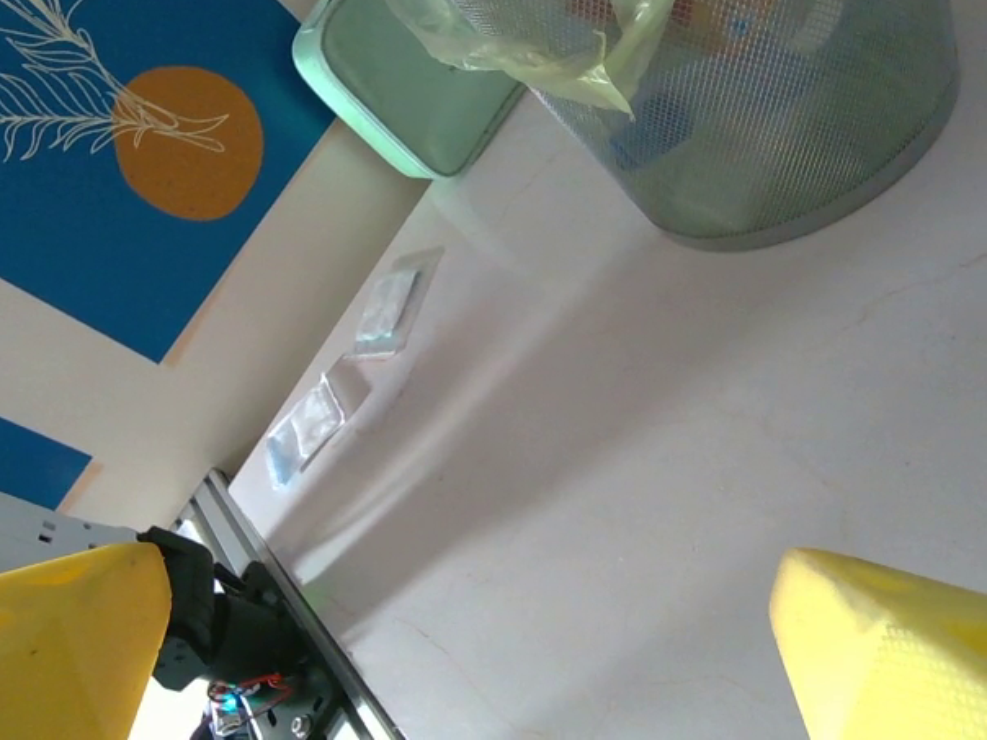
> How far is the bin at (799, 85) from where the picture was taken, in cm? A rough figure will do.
34cm
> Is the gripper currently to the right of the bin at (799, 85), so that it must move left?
nope
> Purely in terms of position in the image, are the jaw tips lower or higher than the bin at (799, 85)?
lower
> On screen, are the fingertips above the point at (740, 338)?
nope
